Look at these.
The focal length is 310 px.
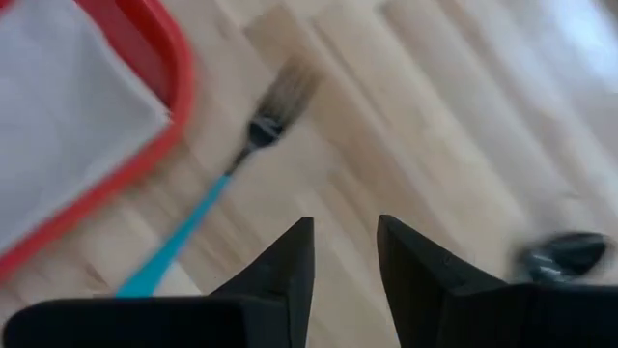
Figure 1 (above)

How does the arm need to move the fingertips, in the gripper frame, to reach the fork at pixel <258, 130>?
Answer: It's 0.050 m left, 0.007 m up and 0.123 m forward.
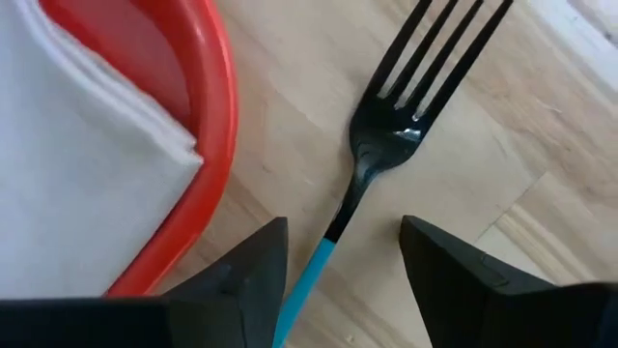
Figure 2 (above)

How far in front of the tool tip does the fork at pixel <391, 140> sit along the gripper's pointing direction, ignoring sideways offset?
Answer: 0.008 m.
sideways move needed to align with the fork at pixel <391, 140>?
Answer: Probably 0.016 m right.
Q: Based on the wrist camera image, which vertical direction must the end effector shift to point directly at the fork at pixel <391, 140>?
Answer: Looks like up.
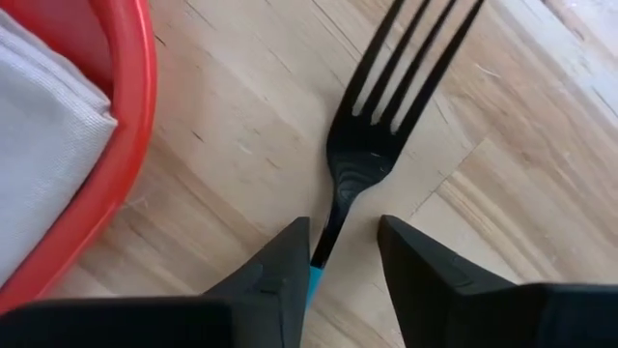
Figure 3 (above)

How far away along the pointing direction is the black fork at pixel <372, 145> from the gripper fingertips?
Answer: Close to 0.005 m.
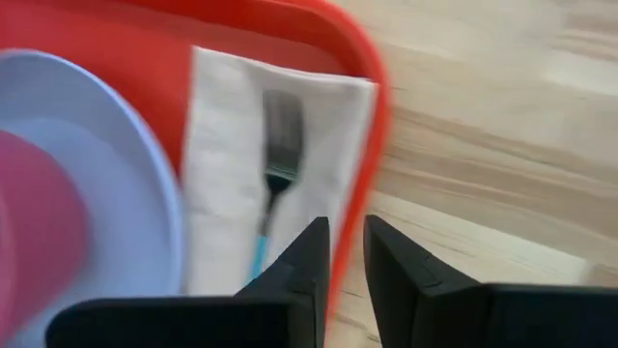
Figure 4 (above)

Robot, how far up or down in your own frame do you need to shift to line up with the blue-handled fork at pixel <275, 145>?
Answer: Just 0.003 m up.
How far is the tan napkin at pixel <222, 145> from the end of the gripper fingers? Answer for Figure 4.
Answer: About 0.134 m straight-line.
